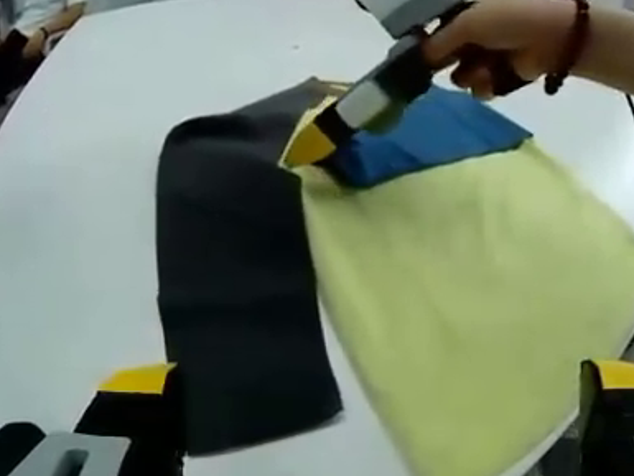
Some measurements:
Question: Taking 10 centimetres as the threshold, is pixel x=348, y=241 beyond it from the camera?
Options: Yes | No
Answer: Yes

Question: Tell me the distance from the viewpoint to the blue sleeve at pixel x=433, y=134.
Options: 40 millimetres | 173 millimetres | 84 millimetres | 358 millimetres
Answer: 358 millimetres

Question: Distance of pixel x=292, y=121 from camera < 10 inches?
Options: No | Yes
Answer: No

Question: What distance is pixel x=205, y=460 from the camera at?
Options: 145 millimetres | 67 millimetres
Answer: 145 millimetres

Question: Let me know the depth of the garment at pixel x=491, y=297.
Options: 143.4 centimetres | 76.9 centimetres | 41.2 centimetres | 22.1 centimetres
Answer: 22.1 centimetres

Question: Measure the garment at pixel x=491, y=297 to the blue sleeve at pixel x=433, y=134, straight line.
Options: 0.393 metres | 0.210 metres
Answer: 0.210 metres

